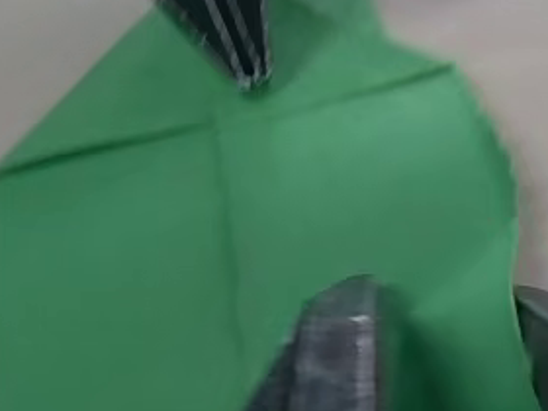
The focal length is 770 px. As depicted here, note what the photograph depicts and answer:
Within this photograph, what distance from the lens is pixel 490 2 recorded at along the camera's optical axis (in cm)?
12.9

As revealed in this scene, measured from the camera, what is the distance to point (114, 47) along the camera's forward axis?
0.148 m

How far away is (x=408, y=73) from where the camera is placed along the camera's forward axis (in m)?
0.127

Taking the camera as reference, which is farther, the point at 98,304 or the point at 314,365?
the point at 98,304

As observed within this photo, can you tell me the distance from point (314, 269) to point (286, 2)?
2.22 inches

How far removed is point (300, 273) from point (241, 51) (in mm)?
39

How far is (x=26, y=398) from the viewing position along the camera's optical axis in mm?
112

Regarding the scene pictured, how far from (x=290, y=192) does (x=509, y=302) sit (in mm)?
39

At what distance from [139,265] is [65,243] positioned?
1.4 centimetres

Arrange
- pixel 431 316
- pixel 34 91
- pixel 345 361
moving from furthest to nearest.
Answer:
pixel 34 91
pixel 431 316
pixel 345 361

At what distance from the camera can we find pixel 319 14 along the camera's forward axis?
0.139 metres

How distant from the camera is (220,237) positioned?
11.8cm

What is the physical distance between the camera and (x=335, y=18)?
0.452 ft

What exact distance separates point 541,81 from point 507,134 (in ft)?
0.037

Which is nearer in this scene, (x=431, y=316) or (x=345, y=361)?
(x=345, y=361)

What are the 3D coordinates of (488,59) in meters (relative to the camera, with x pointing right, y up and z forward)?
(0.036, 0.024, 0.123)

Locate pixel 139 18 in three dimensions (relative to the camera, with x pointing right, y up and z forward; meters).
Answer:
(-0.025, 0.035, 0.151)

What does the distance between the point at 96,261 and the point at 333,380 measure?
0.060 metres

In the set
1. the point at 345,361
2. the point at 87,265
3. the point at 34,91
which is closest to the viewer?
the point at 345,361

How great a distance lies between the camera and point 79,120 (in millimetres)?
138

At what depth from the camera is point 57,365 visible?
113 mm

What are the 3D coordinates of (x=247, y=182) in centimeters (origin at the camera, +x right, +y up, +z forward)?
(-0.4, 0.4, 12.2)
